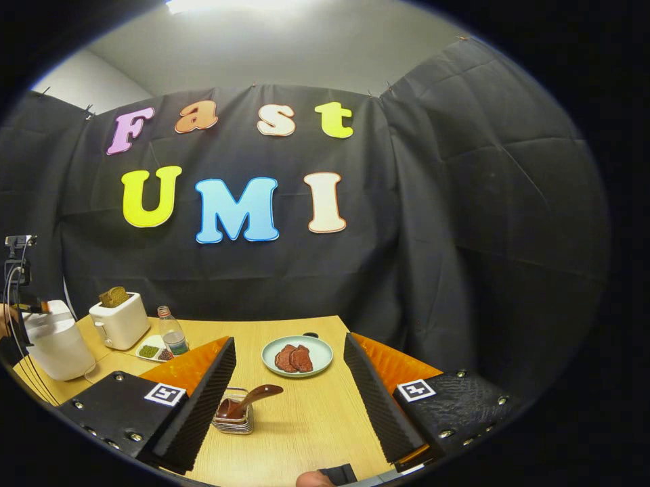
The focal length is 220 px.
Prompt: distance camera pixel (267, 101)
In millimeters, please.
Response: Pixel (267, 101) sits about 883 mm away.

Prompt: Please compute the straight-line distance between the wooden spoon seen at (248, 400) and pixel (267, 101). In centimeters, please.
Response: Somewhere around 130.2 cm.

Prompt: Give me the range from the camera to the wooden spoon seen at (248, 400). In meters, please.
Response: The depth is 0.229 m.

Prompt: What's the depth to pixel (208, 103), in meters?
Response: Its depth is about 0.778 m.

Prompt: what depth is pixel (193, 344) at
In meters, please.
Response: Estimated at 0.556 m.

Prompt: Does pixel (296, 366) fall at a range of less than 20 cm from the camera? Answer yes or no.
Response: No

